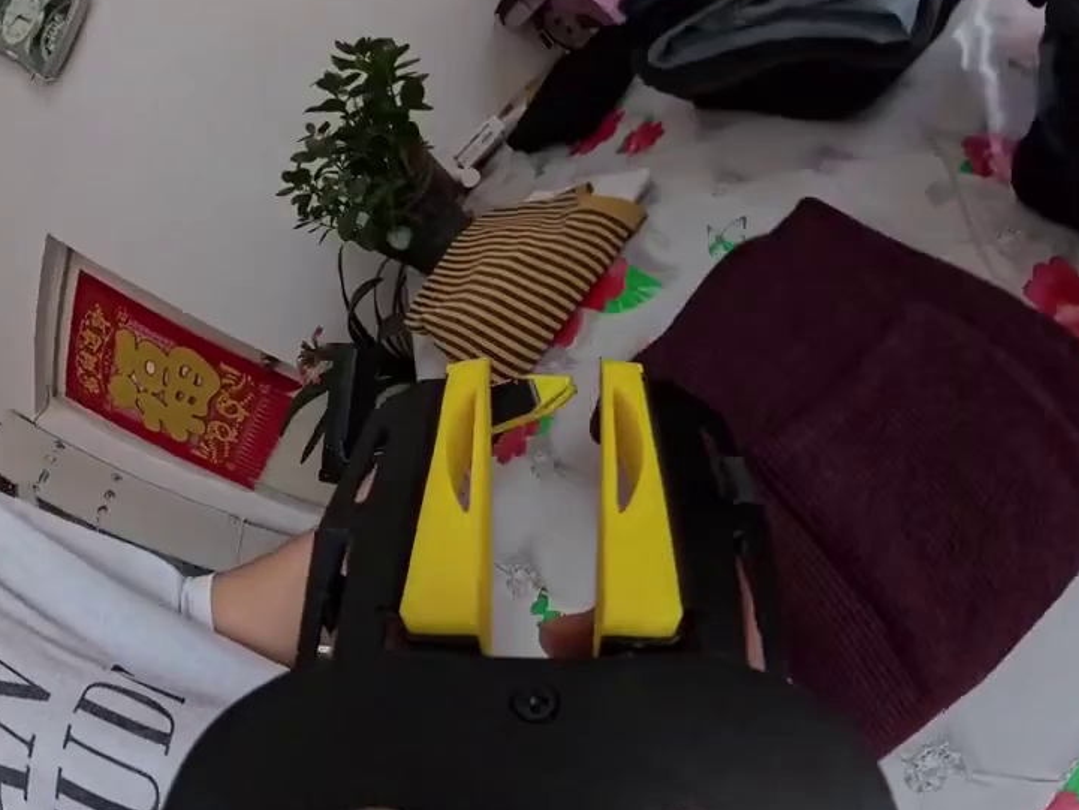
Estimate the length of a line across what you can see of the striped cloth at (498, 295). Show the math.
True size ≈ 27.3 cm
Opposite edges: (451, 359), (581, 187)
Size in the image = √((581 − 451)² + (359 − 187)²) = 216 px
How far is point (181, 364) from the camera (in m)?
1.298
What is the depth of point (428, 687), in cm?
4.5
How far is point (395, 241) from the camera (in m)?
0.619
